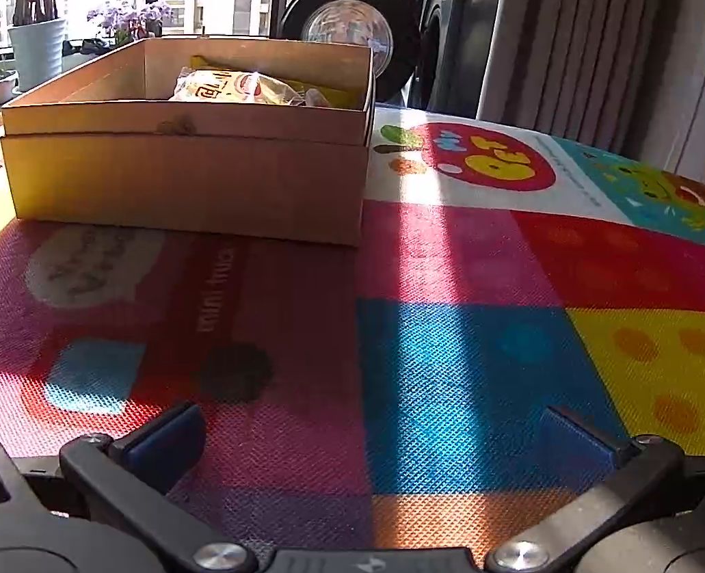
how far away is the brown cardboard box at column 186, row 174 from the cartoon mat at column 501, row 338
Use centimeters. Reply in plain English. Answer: Approximately 16.2 cm.
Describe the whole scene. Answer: An open brown box with packaged items inside sits on a colourful patterned cloth or mat, with a strip of sunlight falling across it. Behind it are potted plants by a window, a dark appliance with a round door, and a pleated curtain. Two dark gripper fingers are visible at the bottom of the view.
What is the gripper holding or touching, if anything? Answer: Nothing; it's open and empty.
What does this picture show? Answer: A robot gripper's view of an open box of packets on a bright, cartoon-patterned surface in a sunlit room.
